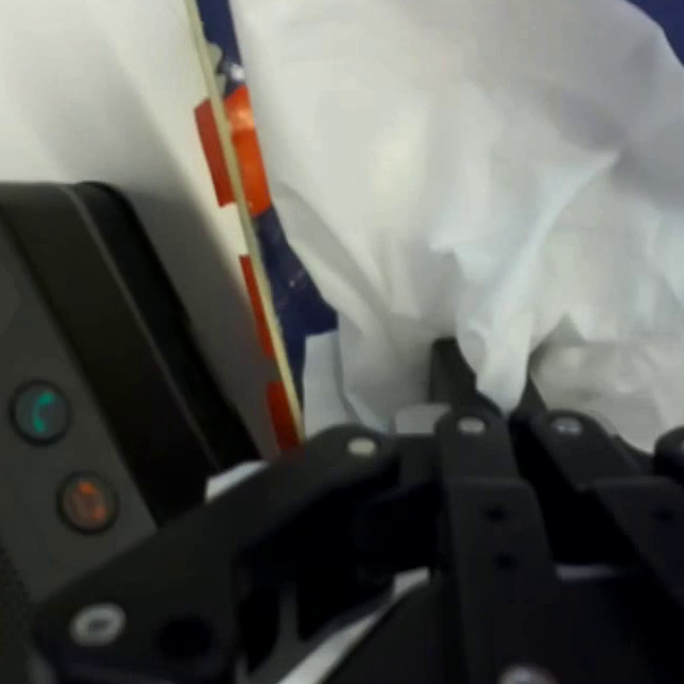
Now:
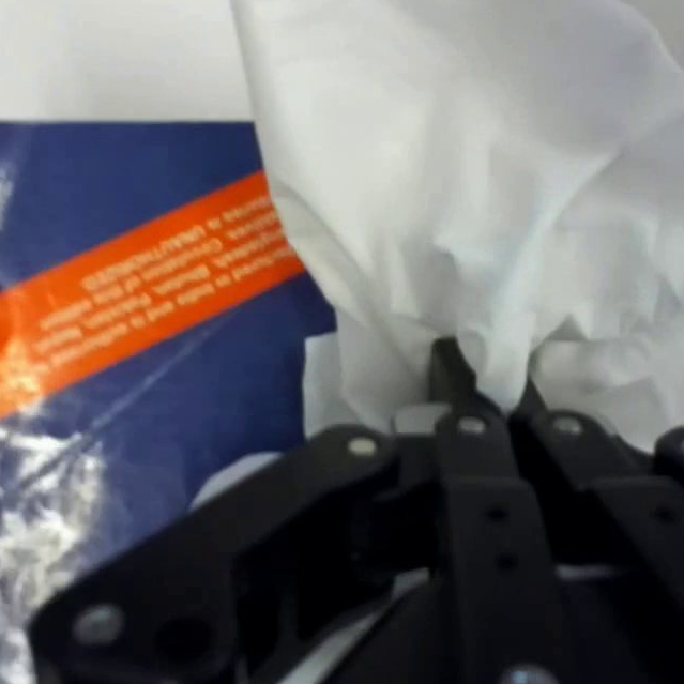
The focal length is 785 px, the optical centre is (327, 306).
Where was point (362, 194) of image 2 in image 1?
moved
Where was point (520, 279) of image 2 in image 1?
moved
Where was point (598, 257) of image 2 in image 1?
moved
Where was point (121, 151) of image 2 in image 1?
out of view
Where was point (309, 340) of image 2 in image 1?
moved
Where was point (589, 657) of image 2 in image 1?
on the gripper
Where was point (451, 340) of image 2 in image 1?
moved
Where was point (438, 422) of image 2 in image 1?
on the gripper
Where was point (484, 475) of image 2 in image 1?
on the gripper
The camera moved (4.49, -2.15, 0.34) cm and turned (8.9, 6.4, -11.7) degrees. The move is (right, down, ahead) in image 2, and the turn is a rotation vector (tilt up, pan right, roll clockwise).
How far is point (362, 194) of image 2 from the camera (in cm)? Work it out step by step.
Match in image 1: it moved, so can't triangulate
Estimated depth ≈ 15.4 cm
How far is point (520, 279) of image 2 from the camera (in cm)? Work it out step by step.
Match in image 1: it moved, so can't triangulate
Estimated depth ≈ 14.4 cm
